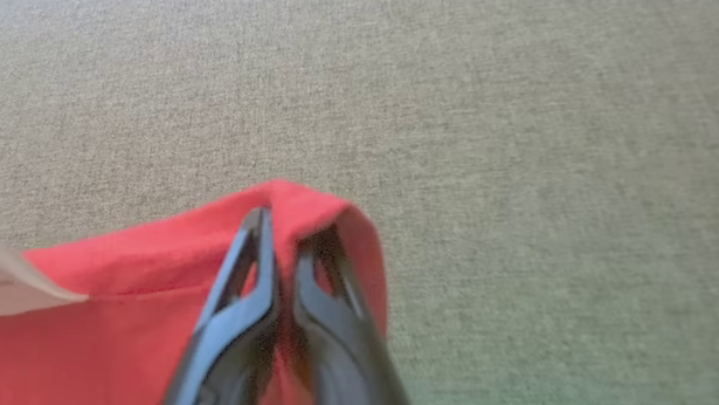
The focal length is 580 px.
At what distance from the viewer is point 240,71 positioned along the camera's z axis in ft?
0.681

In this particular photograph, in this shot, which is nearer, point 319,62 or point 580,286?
point 580,286

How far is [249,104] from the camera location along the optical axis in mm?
199

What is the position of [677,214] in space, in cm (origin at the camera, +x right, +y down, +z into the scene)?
(8.0, 0.3, 15.9)

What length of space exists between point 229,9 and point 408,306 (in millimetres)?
145

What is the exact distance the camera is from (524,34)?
0.644 feet

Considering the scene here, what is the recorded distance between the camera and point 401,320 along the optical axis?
15.4 centimetres

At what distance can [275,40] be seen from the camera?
0.214 m

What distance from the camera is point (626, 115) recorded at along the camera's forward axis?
17.5 cm

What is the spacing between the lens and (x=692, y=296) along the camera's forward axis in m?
0.149

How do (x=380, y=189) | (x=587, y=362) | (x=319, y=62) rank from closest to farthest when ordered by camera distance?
1. (x=587, y=362)
2. (x=380, y=189)
3. (x=319, y=62)

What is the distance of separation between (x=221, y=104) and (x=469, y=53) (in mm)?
87

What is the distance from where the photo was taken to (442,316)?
6.04 inches

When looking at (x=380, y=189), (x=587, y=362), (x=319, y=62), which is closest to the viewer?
(x=587, y=362)

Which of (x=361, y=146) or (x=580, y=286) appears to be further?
(x=361, y=146)

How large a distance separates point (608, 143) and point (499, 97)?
0.033 meters

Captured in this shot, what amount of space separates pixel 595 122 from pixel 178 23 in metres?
0.161

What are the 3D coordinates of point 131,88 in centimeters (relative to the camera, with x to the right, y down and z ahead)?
(-8.8, -4.4, 21.2)

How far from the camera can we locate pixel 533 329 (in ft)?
0.491

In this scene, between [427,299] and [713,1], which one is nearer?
[427,299]

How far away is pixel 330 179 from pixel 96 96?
106mm

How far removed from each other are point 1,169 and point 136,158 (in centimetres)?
5.7

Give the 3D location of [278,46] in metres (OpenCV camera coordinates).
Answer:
(-0.030, -0.059, 0.212)
